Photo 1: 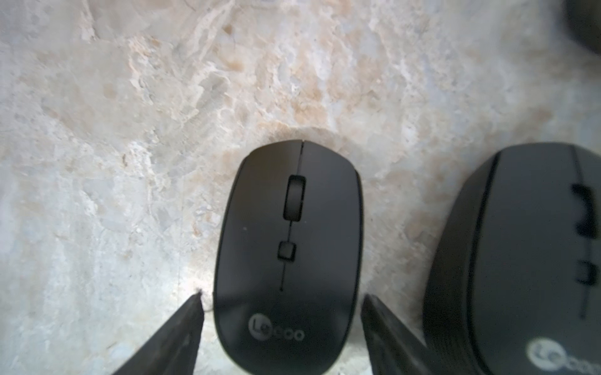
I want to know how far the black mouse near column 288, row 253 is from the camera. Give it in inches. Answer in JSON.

{"estimate_in": 3.2}

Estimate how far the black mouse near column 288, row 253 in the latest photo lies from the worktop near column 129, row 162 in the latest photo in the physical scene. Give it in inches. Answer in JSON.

{"estimate_in": 4.0}

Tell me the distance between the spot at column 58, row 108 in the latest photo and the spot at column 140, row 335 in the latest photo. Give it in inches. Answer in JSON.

{"estimate_in": 5.1}

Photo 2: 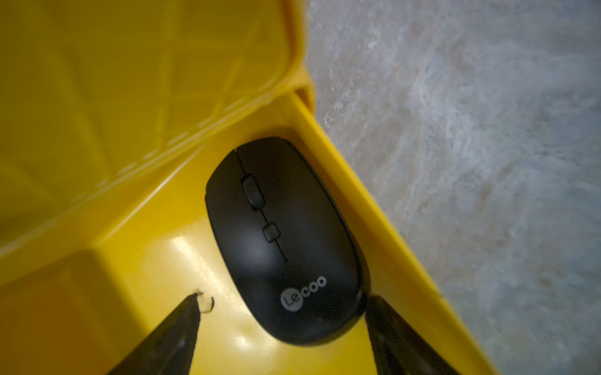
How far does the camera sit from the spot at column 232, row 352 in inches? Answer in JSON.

{"estimate_in": 5.1}

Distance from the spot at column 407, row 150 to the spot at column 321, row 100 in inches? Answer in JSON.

{"estimate_in": 2.1}

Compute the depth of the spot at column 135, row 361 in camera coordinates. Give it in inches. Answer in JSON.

{"estimate_in": 2.4}

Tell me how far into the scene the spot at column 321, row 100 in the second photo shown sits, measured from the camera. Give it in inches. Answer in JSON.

{"estimate_in": 4.7}

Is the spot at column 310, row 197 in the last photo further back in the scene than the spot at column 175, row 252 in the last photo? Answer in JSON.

{"estimate": false}

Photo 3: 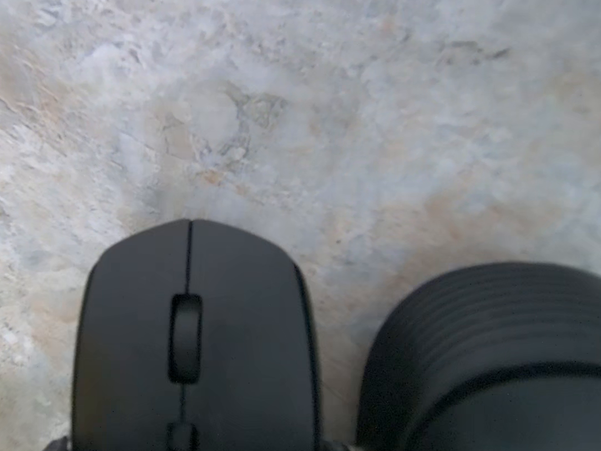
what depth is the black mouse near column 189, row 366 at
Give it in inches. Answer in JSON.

{"estimate_in": 3.0}

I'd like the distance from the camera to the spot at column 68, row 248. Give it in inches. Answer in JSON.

{"estimate_in": 3.6}

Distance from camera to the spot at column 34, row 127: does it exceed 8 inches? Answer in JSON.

{"estimate": false}

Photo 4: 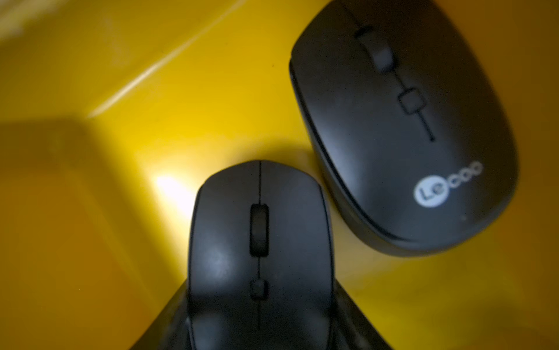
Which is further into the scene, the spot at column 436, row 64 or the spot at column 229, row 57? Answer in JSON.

{"estimate": "spot at column 229, row 57"}

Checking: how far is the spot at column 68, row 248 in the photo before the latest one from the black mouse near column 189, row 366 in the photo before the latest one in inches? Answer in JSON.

{"estimate_in": 2.0}

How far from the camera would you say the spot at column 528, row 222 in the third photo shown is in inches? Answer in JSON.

{"estimate_in": 4.1}

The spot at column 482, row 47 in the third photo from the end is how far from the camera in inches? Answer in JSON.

{"estimate_in": 4.2}

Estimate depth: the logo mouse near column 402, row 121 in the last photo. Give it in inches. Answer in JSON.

{"estimate_in": 2.6}

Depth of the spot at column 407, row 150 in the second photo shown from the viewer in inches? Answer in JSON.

{"estimate_in": 4.5}

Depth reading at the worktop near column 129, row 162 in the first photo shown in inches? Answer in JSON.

{"estimate_in": 4.6}

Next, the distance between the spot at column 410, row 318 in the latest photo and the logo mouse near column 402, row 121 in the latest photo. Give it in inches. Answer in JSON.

{"estimate_in": 4.1}

